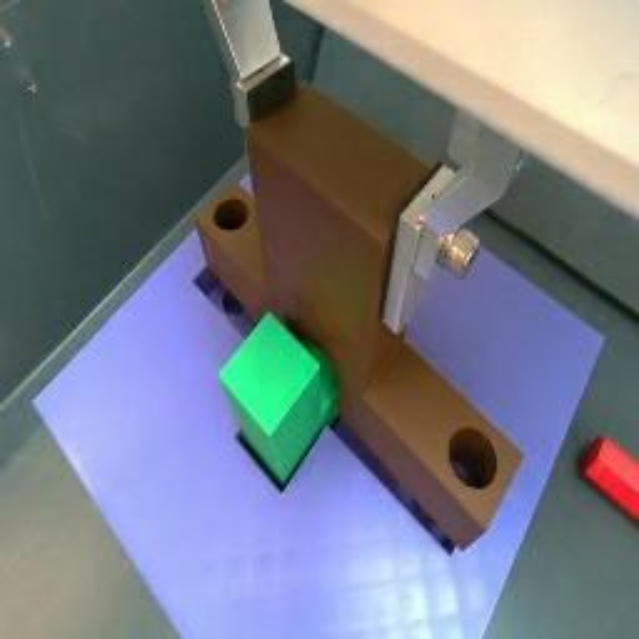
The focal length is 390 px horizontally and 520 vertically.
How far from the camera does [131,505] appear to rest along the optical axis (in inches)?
7.50

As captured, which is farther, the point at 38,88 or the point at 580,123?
the point at 38,88

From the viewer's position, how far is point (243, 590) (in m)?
0.18

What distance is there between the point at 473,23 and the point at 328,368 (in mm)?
127

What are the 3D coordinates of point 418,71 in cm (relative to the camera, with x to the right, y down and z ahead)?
(2.0, -3.6, 7.4)

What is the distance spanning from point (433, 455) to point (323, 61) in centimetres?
31.7

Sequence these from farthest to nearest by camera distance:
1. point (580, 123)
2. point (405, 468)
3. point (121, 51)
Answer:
1. point (121, 51)
2. point (405, 468)
3. point (580, 123)

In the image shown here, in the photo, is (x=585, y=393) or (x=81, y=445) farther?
(x=585, y=393)

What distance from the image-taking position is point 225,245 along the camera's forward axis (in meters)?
0.21

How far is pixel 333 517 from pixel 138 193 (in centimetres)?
23.3

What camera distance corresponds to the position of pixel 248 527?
18.6 centimetres

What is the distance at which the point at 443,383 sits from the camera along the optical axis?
17.2cm

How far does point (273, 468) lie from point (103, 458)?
0.293 ft

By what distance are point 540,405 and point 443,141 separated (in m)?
0.19

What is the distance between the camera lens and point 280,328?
0.546ft

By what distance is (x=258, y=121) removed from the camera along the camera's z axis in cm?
13.5

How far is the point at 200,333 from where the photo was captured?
22.8cm

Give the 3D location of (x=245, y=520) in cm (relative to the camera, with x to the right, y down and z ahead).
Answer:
(-3.2, 7.3, 18.7)

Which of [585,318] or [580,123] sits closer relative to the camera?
[580,123]

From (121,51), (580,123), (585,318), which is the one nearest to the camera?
(580,123)

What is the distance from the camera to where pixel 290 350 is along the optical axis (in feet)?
0.53

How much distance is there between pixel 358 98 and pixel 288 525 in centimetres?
29.3

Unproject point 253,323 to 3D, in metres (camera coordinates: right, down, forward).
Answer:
(-0.039, 0.002, 0.256)
